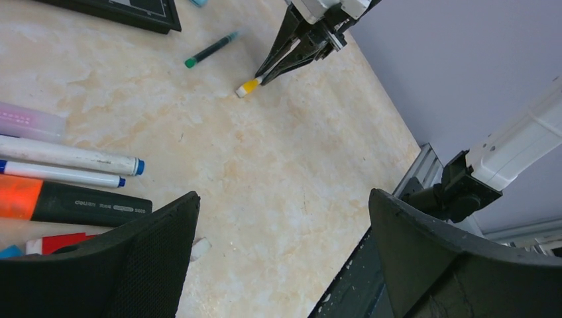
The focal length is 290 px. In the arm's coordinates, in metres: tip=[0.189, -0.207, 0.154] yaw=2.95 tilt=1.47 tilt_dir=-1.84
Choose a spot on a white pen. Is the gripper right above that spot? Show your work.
White pen: at (52, 173)
Going straight down, the gripper lands at: (180, 253)
Error right in the picture ≈ -0.106 m
Error up in the picture ≈ 0.035 m
Picture right, in the arm's axes = (cos(yaw), sin(yaw)) = (cos(2.95), sin(2.95)) = (-0.982, 0.190)
Picture up, in the arm's axes = (-sin(yaw), cos(yaw)) = (-0.190, -0.982)
Move = error right × picture right + error up × picture up = -0.106 × (-0.982, 0.190) + 0.035 × (-0.190, -0.982) = (0.097, -0.055) m
Target = tip + move = (0.189, -0.207) + (0.097, -0.055) = (0.286, -0.262) m
Distance to move = √(0.097² + (-0.055)²) = 0.112 m
Lined up (within 0.02 m)? 0.112 ≥ 0.02, so no
